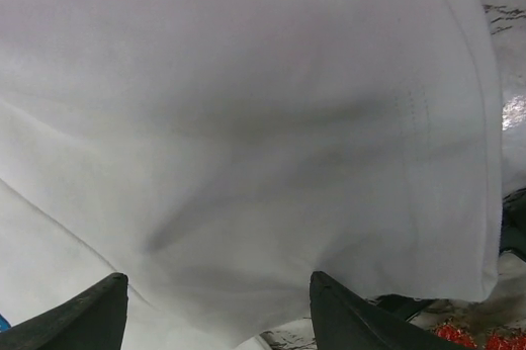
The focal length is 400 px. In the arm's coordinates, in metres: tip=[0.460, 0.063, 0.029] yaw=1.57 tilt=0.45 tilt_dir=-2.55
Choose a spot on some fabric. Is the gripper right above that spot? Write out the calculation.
Fabric: at (236, 141)
Going straight down, the gripper lands at: (220, 276)
Offset right in the image ~ 0.008 m
Offset up in the image ~ 0.054 m
Image right, in the arm's axes = (cos(yaw), sin(yaw)) = (cos(1.57), sin(1.57)) = (0.001, 1.000)
Image up, in the arm's axes = (-sin(yaw), cos(yaw)) = (-1.000, 0.001)
Move = offset right * image right + offset up * image up = 0.008 * (0.001, 1.000) + 0.054 * (-1.000, 0.001) = (-0.054, 0.008) m
Target = tip + move = (0.460, 0.063) + (-0.054, 0.008) = (0.406, 0.071) m
Distance to move = sqrt((-0.054)**2 + 0.008**2) = 0.055 m
Lined up (within 0.02 m)? 0.055 >= 0.02, so no
